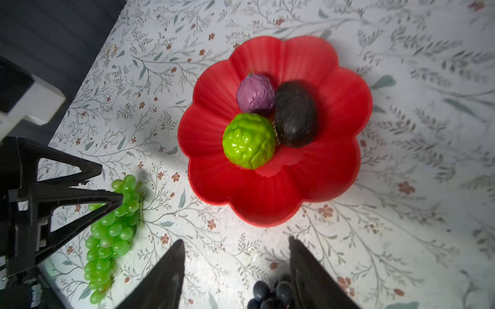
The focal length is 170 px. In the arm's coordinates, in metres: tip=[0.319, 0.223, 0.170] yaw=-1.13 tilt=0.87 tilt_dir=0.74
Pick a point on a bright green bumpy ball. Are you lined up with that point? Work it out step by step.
Bright green bumpy ball: pixel (250, 137)
Where the gripper would land if lowered vertically: (275, 231)
Offset right in the picture ≈ -0.013 m
Offset up in the picture ≈ 0.100 m
Picture right, in the arm's axes = (cos(yaw), sin(yaw)) = (cos(-1.13), sin(-1.13)) = (0.427, -0.904)
Picture up, in the arm's axes = (-sin(yaw), cos(yaw)) = (0.904, 0.427)
Move = offset right × picture right + offset up × picture up = -0.013 × (0.427, -0.904) + 0.100 × (0.904, 0.427) = (0.085, 0.054) m
New position = tip + move = (0.319, 0.223) + (0.085, 0.054) = (0.404, 0.277) m
Distance to move = √(0.085² + 0.054²) = 0.101 m
Lined up (within 0.02 m)? 0.101 ≥ 0.02, so no
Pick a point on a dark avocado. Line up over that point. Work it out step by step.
Dark avocado: pixel (296, 117)
Where the gripper would land if lowered vertically: (275, 231)
Offset right in the picture ≈ 0.041 m
Offset up in the picture ≈ 0.123 m
Picture right, in the arm's axes = (cos(yaw), sin(yaw)) = (cos(-1.13), sin(-1.13)) = (0.427, -0.904)
Picture up, in the arm's axes = (-sin(yaw), cos(yaw)) = (0.904, 0.427)
Move = offset right × picture right + offset up × picture up = 0.041 × (0.427, -0.904) + 0.123 × (0.904, 0.427) = (0.129, 0.015) m
New position = tip + move = (0.319, 0.223) + (0.129, 0.015) = (0.448, 0.238) m
Distance to move = √(0.129² + 0.015²) = 0.130 m
Already lined up (within 0.02 m)? 0.130 ≥ 0.02, so no
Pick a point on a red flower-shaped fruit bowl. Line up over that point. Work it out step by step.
Red flower-shaped fruit bowl: pixel (312, 173)
Where the gripper would land if lowered vertically: (275, 231)
Offset right in the picture ≈ 0.054 m
Offset up in the picture ≈ 0.067 m
Picture right, in the arm's axes = (cos(yaw), sin(yaw)) = (cos(-1.13), sin(-1.13)) = (0.427, -0.904)
Picture up, in the arm's axes = (-sin(yaw), cos(yaw)) = (0.904, 0.427)
Move = offset right × picture right + offset up × picture up = 0.054 × (0.427, -0.904) + 0.067 × (0.904, 0.427) = (0.084, -0.020) m
New position = tip + move = (0.319, 0.223) + (0.084, -0.020) = (0.403, 0.203) m
Distance to move = √(0.084² + (-0.020)²) = 0.086 m
Already lined up (within 0.02 m)? 0.086 ≥ 0.02, so no
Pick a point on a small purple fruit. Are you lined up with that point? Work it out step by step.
Small purple fruit: pixel (255, 91)
Where the gripper would land if lowered vertically: (275, 231)
Offset right in the picture ≈ -0.008 m
Offset up in the picture ≈ 0.171 m
Picture right, in the arm's axes = (cos(yaw), sin(yaw)) = (cos(-1.13), sin(-1.13)) = (0.427, -0.904)
Picture up, in the arm's axes = (-sin(yaw), cos(yaw)) = (0.904, 0.427)
Move = offset right × picture right + offset up × picture up = -0.008 × (0.427, -0.904) + 0.171 × (0.904, 0.427) = (0.151, 0.080) m
New position = tip + move = (0.319, 0.223) + (0.151, 0.080) = (0.470, 0.303) m
Distance to move = √(0.151² + 0.080²) = 0.171 m
Lined up (within 0.02 m)? 0.171 ≥ 0.02, so no
